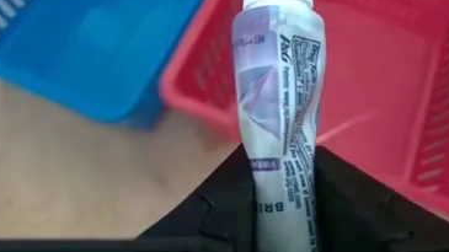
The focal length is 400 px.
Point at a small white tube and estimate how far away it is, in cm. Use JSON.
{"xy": [277, 52], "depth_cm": 8.5}
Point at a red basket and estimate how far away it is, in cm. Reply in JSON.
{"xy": [422, 15], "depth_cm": 21.2}
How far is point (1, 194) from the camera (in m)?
0.175
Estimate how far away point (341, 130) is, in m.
0.185
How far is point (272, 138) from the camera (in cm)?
8.4
